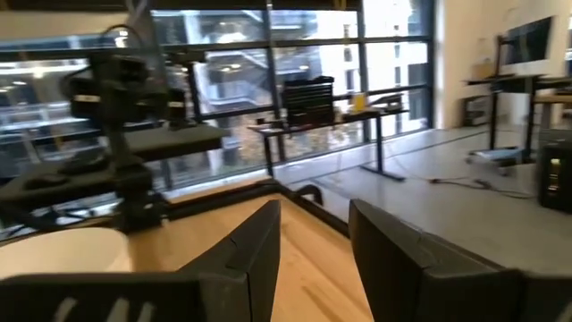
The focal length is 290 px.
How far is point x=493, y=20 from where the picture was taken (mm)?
Around 5308 millimeters.

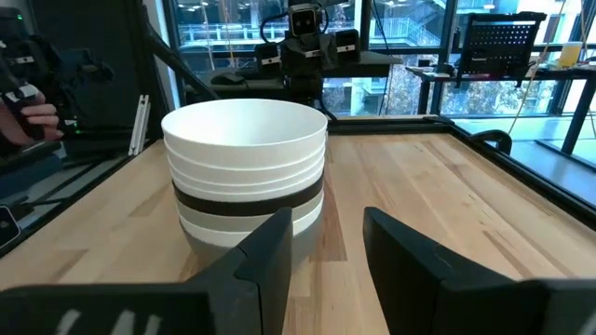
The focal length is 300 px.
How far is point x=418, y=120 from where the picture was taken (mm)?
Around 818 millimeters.

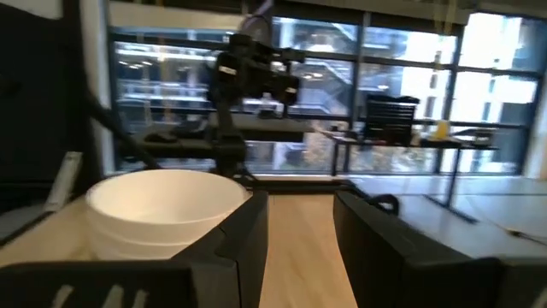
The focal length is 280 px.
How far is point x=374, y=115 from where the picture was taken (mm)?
Around 2479 millimeters.

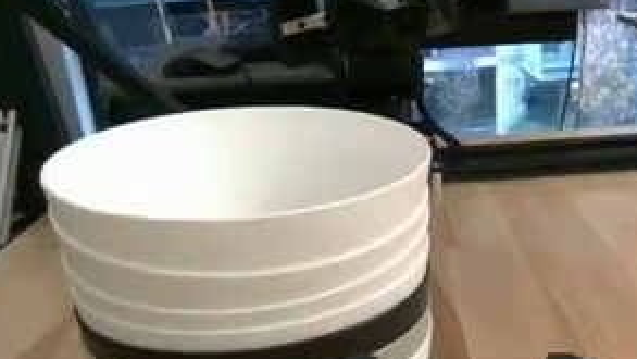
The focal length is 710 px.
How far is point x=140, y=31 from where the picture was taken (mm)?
Around 3772 millimeters.

